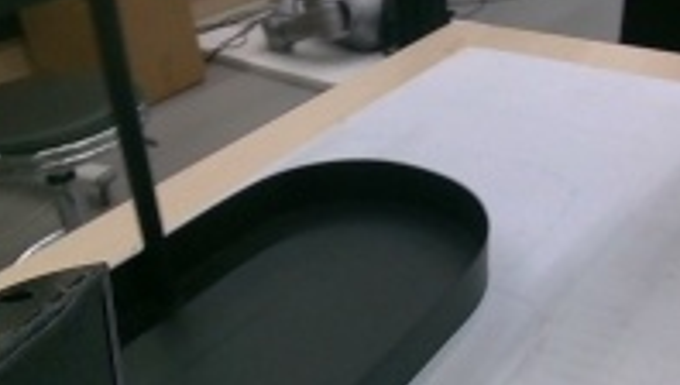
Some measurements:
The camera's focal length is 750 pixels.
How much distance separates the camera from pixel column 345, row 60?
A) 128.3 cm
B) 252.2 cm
B

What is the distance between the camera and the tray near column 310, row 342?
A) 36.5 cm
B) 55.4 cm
A

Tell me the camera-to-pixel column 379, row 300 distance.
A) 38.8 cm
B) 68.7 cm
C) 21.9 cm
A

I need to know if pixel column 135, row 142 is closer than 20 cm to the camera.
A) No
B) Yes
A

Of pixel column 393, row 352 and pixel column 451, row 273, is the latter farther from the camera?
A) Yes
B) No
A

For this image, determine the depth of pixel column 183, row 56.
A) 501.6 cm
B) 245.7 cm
B

